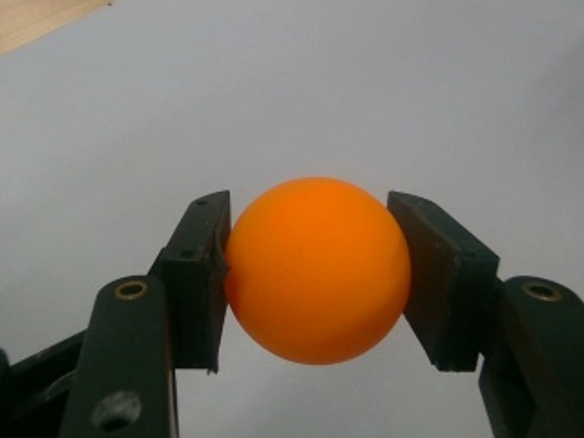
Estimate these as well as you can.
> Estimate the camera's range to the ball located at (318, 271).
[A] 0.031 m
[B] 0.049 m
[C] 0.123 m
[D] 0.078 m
D
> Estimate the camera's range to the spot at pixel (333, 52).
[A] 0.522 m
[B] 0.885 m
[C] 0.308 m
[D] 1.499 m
C
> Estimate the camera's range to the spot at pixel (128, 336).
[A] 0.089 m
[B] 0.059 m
B
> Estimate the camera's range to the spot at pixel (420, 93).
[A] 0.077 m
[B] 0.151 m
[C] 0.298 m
C
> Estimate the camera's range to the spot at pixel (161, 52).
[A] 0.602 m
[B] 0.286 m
B
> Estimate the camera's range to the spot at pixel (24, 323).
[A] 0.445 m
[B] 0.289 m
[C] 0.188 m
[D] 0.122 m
C
